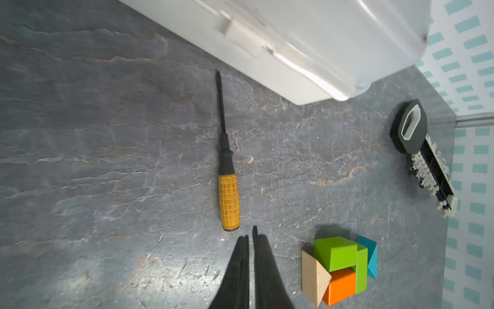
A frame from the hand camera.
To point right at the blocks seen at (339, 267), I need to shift 13 centimeters right and 16 centimeters down.
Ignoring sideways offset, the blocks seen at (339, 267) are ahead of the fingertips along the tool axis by 9 centimeters.
